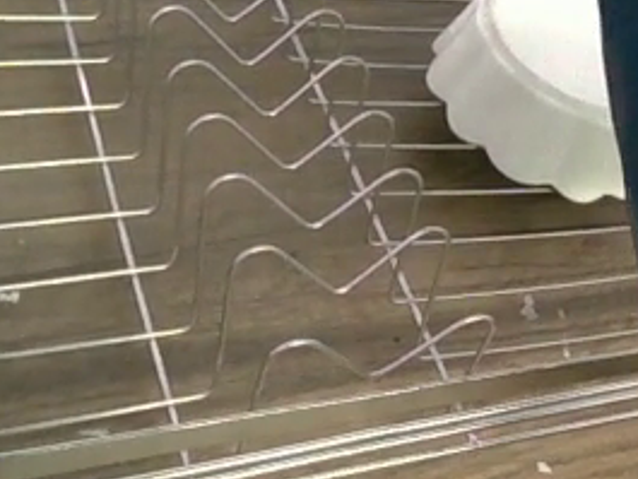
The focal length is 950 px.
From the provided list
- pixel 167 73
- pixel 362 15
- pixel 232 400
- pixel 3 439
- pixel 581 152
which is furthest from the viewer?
pixel 362 15

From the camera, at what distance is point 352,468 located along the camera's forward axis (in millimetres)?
364

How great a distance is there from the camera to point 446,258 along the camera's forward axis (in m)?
0.453

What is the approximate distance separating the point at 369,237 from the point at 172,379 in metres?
0.123

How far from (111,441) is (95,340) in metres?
0.150

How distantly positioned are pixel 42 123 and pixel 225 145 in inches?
3.23

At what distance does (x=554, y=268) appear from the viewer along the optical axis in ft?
1.539

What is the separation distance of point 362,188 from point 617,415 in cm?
16.4

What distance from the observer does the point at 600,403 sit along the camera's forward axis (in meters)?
0.416

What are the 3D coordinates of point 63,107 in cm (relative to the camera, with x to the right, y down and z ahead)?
(-11.6, -6.0, 45.9)

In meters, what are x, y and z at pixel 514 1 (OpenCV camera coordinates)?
(0.100, -0.121, 0.484)

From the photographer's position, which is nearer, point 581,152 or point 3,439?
point 3,439

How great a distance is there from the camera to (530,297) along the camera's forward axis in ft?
1.484

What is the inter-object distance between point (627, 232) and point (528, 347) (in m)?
0.114

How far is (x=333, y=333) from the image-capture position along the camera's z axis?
0.411 metres

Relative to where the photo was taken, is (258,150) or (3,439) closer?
(3,439)

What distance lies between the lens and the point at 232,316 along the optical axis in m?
0.405

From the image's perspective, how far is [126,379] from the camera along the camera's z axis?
14.72 inches

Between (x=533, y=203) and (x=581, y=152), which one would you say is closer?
(x=581, y=152)

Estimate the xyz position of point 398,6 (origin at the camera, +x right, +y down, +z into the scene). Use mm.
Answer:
(49, -139, 578)

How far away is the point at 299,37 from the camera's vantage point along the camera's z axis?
53.5cm

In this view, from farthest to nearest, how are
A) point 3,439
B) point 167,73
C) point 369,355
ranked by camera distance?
1. point 167,73
2. point 369,355
3. point 3,439

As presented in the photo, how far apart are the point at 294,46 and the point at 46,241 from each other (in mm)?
189
